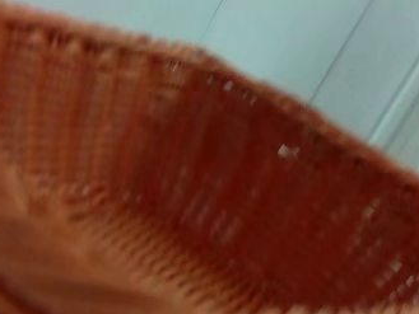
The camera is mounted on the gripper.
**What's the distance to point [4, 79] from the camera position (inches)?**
Close to 14.3 inches.

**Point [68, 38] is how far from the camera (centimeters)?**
38.4 centimeters from the camera.

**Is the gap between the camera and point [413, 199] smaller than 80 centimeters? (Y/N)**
Y

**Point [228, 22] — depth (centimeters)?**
It's roughly 71.1 centimeters from the lens.

